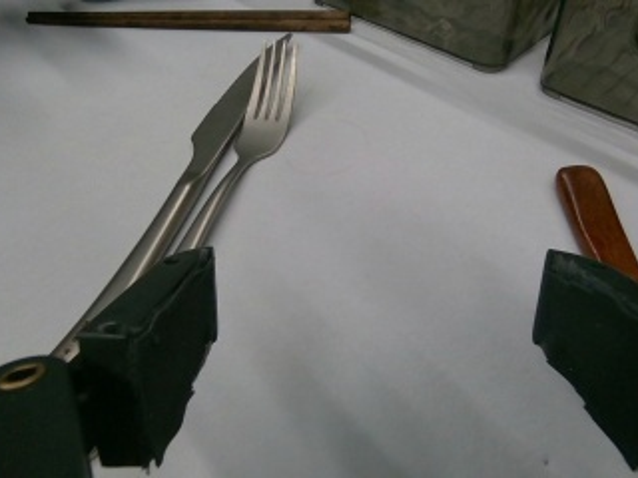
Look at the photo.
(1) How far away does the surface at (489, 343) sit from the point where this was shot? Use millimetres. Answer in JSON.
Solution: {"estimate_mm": 131}
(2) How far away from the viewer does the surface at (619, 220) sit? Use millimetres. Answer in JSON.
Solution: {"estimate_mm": 144}
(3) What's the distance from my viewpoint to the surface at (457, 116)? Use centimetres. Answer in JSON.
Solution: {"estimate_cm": 19.9}
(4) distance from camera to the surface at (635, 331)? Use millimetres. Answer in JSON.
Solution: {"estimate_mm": 64}
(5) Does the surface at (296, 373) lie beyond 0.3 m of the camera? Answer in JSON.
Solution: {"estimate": false}
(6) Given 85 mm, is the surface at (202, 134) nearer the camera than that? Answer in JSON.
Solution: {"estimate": false}
